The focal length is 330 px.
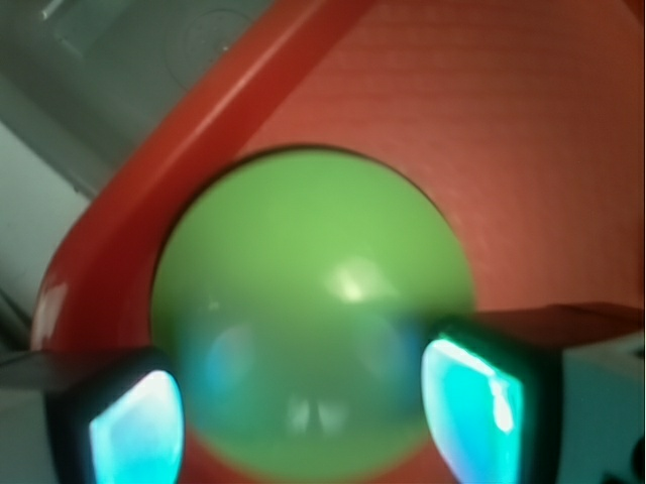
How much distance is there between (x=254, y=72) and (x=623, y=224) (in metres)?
0.13

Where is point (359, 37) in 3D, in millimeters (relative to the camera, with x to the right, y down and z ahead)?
(17, -66, 102)

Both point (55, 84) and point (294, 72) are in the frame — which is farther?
point (55, 84)

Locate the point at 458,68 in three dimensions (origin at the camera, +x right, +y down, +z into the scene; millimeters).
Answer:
(49, -58, 104)

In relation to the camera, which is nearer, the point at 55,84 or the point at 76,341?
the point at 76,341

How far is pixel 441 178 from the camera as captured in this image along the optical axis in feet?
0.34

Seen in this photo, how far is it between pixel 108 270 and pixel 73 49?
127mm

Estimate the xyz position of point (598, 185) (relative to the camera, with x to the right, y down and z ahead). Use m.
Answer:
(0.100, -0.021, 0.106)

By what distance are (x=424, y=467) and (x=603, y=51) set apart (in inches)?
6.34

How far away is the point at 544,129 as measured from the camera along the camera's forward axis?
0.10m

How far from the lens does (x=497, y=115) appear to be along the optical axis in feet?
0.34

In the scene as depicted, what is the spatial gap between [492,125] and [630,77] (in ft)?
0.23

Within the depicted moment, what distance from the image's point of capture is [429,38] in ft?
0.34

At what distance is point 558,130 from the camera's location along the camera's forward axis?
0.11 meters

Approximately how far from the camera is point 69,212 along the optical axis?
0.10 meters

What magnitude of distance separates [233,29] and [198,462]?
0.17m

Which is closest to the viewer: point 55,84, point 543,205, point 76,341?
point 76,341

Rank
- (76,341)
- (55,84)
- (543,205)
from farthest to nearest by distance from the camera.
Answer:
(55,84), (543,205), (76,341)

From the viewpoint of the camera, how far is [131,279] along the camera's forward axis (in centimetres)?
9.2

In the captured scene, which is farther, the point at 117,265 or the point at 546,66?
the point at 546,66

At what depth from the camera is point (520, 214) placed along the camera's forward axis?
0.10 meters

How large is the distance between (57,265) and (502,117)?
0.449 ft

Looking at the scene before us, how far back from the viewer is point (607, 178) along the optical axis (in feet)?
0.35
